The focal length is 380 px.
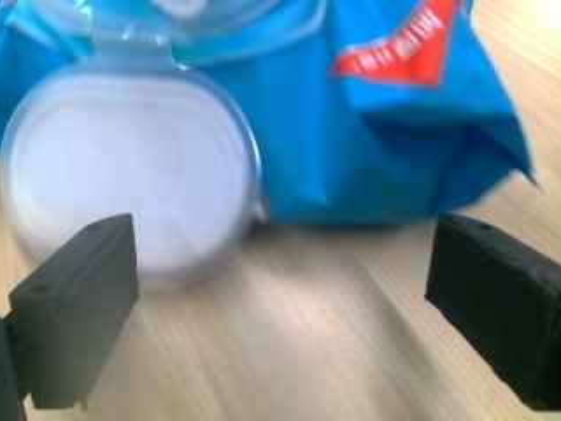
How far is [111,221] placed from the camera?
0.081 m

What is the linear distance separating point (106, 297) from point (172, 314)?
0.050 meters

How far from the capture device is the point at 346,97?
10.5 centimetres

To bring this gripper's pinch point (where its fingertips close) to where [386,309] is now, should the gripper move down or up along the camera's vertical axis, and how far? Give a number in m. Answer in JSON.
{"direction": "down", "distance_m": 0.025}

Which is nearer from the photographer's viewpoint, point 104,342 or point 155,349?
point 104,342

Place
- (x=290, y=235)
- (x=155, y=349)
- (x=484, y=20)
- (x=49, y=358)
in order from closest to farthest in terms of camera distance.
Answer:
(x=49, y=358)
(x=155, y=349)
(x=290, y=235)
(x=484, y=20)

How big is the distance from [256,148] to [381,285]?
6.3cm

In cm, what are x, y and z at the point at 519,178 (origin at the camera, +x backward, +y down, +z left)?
(-15.2, -1.2, -9.1)

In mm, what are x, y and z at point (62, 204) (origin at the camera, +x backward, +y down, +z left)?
(-99, -2, 59)

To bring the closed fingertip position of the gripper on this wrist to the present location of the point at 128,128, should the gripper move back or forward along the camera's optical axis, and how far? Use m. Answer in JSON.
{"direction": "back", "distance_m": 0.019}

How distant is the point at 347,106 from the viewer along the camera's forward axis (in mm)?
105

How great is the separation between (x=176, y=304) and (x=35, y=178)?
56 millimetres

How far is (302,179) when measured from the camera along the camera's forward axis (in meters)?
0.112

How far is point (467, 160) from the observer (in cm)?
11.5

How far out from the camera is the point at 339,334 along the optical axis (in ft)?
0.386

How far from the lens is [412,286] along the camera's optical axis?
0.416ft

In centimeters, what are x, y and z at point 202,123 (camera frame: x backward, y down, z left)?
(-9.4, -2.2, 2.0)

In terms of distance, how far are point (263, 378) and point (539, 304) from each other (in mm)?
72

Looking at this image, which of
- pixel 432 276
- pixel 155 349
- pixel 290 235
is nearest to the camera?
pixel 432 276

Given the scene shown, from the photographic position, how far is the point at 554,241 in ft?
0.450

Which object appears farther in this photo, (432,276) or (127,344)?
(127,344)

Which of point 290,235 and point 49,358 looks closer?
point 49,358

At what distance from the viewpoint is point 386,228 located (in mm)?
138

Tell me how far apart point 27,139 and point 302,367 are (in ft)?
0.329

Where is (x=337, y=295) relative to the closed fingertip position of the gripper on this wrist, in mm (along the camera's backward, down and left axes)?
(-12, 21, -19)

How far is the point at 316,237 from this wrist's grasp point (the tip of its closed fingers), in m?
0.027

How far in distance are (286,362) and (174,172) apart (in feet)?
0.209
